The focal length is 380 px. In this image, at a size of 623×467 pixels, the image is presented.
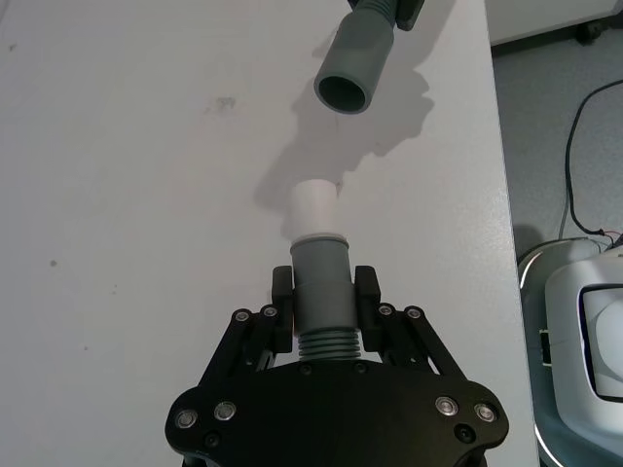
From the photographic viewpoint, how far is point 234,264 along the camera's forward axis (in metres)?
0.25

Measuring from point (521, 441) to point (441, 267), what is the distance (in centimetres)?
9.4

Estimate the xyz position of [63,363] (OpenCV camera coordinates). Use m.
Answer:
(-0.162, 0.084, 0.249)

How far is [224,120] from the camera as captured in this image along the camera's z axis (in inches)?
11.08

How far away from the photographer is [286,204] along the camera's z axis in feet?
0.83

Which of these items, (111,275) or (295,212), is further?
(111,275)

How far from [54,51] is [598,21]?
1326 mm

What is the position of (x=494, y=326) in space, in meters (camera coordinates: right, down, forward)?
(0.099, 0.049, 0.205)

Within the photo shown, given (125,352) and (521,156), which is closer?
(125,352)

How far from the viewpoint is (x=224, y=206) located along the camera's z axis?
0.861ft

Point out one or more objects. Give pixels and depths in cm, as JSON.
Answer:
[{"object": "spigot", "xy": [317, 209], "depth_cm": 16.9}]

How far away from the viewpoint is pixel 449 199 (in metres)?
0.23

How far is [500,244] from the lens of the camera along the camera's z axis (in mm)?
215

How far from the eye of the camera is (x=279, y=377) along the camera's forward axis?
0.11 meters

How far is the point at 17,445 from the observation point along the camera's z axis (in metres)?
0.24

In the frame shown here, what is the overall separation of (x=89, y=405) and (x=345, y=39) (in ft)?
0.84

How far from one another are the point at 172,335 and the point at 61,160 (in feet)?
0.59

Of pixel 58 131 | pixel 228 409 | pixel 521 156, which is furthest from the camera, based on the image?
pixel 521 156
